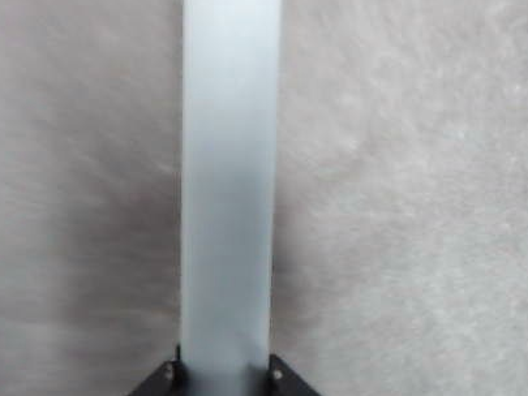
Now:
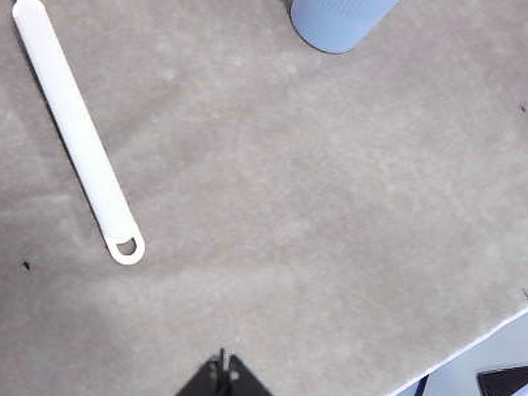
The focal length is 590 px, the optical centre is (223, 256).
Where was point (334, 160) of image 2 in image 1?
out of view
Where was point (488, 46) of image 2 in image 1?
out of view
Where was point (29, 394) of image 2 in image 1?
out of view
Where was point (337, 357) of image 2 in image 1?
out of view
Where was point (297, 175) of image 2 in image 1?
[525, 327]
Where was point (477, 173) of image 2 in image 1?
out of view
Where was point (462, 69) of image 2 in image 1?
out of view
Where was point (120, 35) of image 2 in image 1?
[293, 79]
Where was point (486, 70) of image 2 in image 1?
out of view
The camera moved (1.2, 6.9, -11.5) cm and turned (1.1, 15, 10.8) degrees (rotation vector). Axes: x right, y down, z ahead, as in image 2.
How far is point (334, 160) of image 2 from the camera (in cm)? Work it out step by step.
Match in image 1: out of view, so can't triangulate
Estimated depth: about 39.5 cm
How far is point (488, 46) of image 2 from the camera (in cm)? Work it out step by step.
Match in image 1: out of view, so can't triangulate
Estimated depth: about 48.2 cm
